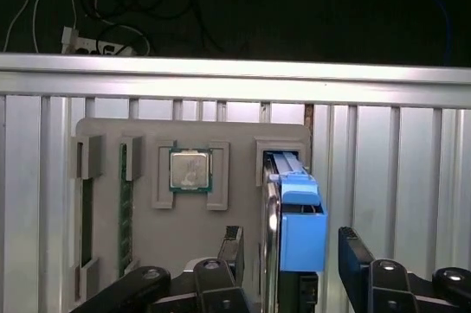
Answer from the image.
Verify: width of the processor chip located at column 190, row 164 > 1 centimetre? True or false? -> True.
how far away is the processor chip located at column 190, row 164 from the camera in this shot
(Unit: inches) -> Roughly 11.5 inches.
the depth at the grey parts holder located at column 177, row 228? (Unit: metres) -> 0.304 metres, roughly.
